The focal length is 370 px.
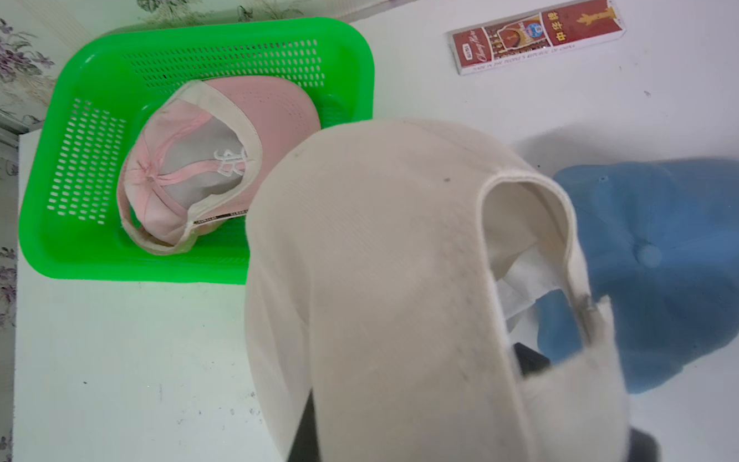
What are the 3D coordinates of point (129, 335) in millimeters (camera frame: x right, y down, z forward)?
(-286, 115, 439)

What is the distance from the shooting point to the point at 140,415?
423mm

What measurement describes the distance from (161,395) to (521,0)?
0.624 metres

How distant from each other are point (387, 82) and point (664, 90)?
313 millimetres

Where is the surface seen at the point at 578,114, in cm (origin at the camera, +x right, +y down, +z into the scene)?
(23.9, -12.7, 43.6)

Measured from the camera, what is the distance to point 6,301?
498mm

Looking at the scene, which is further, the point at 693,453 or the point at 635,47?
the point at 635,47

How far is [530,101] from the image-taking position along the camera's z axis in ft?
1.454

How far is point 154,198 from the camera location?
0.430 m

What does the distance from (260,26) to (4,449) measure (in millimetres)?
583

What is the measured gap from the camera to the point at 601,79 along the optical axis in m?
0.440

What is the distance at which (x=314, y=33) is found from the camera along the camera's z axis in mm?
384

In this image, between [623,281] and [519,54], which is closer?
[623,281]

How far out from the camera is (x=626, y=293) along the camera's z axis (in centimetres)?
30.2

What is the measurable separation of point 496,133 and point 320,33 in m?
0.229

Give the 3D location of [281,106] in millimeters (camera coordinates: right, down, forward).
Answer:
(-108, -143, 435)

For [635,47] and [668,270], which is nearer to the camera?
[668,270]

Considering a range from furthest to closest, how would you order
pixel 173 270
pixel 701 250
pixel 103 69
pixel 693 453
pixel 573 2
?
pixel 573 2 > pixel 103 69 > pixel 693 453 > pixel 173 270 > pixel 701 250

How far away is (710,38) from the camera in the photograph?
437 millimetres

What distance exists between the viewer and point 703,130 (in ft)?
1.379

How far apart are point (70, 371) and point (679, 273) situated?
611mm

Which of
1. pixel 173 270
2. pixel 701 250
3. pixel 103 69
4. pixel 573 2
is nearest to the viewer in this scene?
pixel 701 250

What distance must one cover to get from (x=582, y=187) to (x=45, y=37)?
62.7 cm
